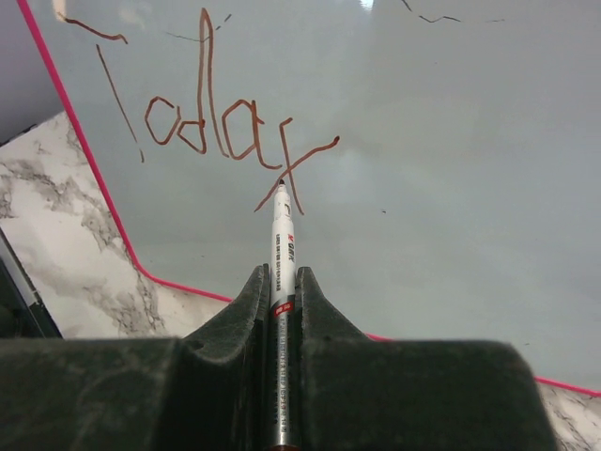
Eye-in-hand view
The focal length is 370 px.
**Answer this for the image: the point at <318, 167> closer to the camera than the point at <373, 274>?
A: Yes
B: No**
A

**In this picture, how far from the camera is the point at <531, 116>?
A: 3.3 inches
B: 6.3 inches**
B

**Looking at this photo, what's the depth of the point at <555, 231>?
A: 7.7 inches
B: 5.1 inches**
A

